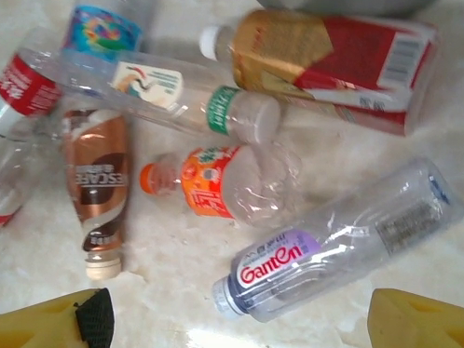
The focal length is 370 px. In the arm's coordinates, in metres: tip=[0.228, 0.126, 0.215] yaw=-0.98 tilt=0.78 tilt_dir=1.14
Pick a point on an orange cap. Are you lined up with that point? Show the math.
Orange cap: pixel (145, 174)
Where the gripper would land, going straight down: (353, 265)
Offset right in the image: about -0.179 m
Offset up in the image: about 0.076 m
Image right, in the arm's axes = (cos(yaw), sin(yaw)) = (cos(-0.98), sin(-0.98)) = (0.557, -0.830)
Image up, in the arm's axes = (-sin(yaw), cos(yaw)) = (0.830, 0.557)
Move = offset right * image right + offset up * image up = -0.179 * (0.557, -0.830) + 0.076 * (0.830, 0.557) = (-0.037, 0.191) m
Target = tip + move = (0.228, 0.126) + (-0.037, 0.191) = (0.191, 0.317) m
Distance to move = sqrt((-0.037)^2 + 0.191^2) = 0.195 m
Lined up (within 0.02 m)? 0.195 >= 0.02, so no
